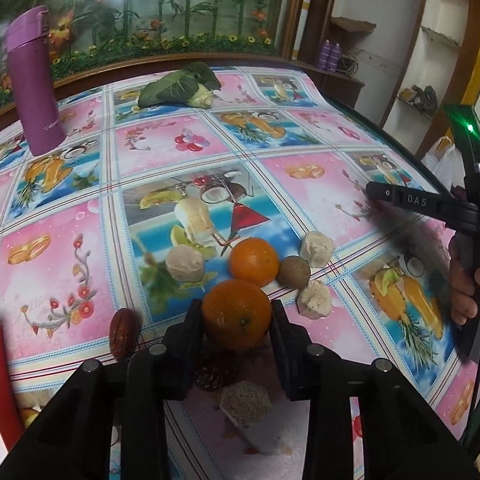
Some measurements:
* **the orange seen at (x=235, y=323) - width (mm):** 31
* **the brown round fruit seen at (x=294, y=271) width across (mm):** 20
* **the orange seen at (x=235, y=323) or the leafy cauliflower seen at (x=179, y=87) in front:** orange
